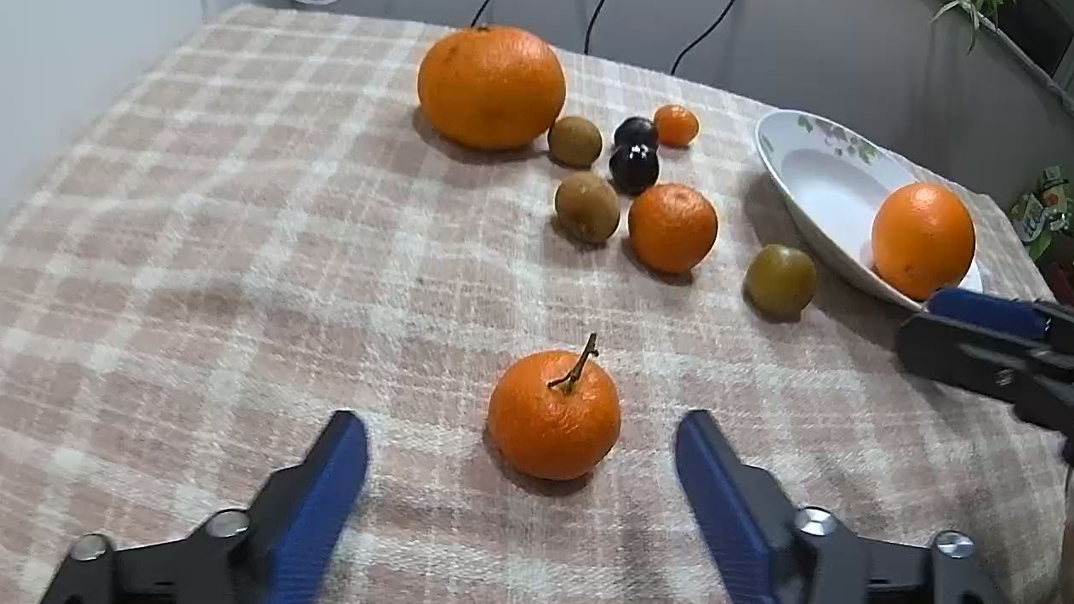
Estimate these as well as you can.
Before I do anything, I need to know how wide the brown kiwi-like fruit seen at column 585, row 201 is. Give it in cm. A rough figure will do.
3
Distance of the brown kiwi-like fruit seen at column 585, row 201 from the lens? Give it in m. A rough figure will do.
0.21
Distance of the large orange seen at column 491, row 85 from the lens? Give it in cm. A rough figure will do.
22
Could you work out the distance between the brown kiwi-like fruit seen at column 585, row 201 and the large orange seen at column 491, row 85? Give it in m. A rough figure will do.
0.07
